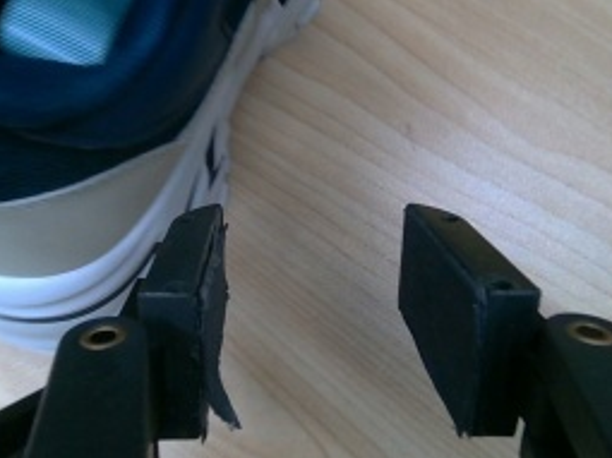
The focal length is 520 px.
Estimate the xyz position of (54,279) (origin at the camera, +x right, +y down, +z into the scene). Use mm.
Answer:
(-57, 11, 115)

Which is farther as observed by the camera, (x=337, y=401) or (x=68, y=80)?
(x=337, y=401)

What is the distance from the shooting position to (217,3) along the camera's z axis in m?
0.100

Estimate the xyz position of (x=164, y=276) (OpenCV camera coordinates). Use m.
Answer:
(-0.021, 0.007, 0.077)

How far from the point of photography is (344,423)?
0.156 m

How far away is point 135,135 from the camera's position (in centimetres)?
9.3

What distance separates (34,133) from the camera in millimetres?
73

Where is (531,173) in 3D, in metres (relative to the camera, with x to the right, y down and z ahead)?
(0.074, -0.018, 0.175)

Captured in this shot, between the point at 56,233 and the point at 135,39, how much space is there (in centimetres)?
4.2

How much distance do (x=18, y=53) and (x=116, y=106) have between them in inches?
1.43

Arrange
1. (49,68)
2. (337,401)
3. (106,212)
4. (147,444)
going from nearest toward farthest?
(147,444) < (49,68) < (106,212) < (337,401)

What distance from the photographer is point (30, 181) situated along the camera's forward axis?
0.085m

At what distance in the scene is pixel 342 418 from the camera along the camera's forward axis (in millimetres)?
157

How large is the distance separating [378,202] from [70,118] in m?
0.110

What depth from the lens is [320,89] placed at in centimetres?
17.6

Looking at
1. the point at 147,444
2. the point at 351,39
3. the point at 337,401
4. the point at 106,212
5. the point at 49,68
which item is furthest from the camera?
the point at 351,39

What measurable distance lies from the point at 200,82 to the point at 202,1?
17 millimetres

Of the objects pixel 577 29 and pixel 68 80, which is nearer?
pixel 68 80

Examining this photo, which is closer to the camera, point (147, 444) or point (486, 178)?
point (147, 444)

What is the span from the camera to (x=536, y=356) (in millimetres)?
74

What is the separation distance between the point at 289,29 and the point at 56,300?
0.112m

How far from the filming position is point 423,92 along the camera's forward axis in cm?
17.8

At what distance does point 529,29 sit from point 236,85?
0.109 metres
